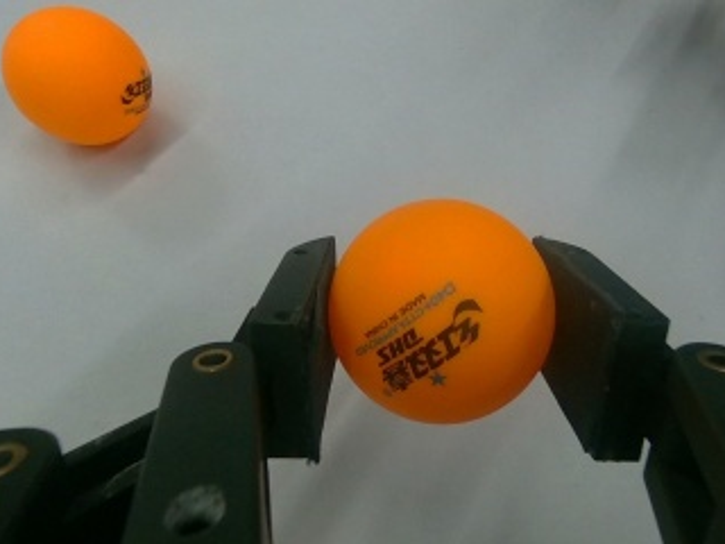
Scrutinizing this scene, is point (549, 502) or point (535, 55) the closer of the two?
point (549, 502)

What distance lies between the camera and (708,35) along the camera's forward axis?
0.24 meters

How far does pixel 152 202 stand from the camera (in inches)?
6.47

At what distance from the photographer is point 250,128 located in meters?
0.18

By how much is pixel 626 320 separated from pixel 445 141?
0.13 metres

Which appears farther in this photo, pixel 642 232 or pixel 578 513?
pixel 642 232

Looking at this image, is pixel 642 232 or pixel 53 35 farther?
pixel 642 232

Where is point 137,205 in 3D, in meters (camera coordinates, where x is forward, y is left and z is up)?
(0.163, 0.073, 0.022)

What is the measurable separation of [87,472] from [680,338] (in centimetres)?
17.8

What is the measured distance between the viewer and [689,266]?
0.590ft

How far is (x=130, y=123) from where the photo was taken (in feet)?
0.52

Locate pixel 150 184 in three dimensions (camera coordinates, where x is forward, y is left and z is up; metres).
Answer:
(0.167, 0.071, 0.029)

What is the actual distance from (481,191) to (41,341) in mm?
149

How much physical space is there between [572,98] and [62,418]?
21.8cm

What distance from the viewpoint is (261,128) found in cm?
18.2

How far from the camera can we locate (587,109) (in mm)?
206

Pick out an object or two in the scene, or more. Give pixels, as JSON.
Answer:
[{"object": "DHS-printed ball", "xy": [442, 311]}]

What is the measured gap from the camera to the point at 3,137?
0.552 ft
